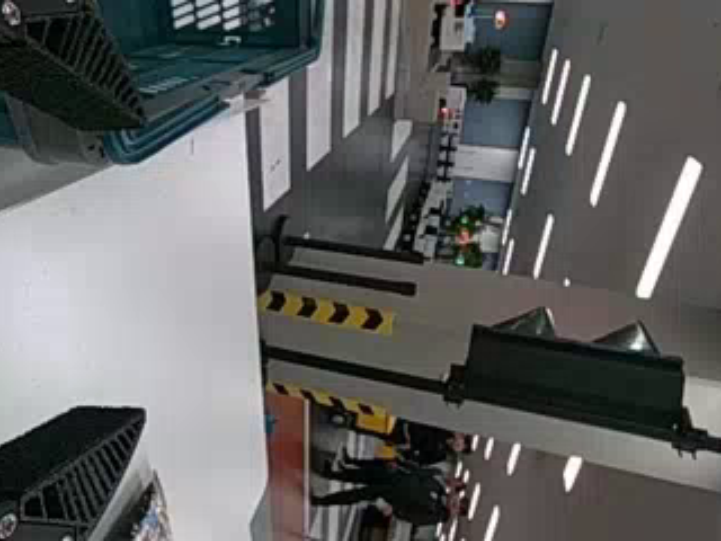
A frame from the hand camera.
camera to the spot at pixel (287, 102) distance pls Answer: 2.79 metres
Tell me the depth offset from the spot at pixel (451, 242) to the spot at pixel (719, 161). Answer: -7.87 metres
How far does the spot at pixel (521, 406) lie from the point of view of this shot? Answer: 1.80 metres
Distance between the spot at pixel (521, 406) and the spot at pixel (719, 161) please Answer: 2.76 metres
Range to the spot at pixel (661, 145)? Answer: 4.47 metres
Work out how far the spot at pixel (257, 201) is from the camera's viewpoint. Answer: 2.62 metres
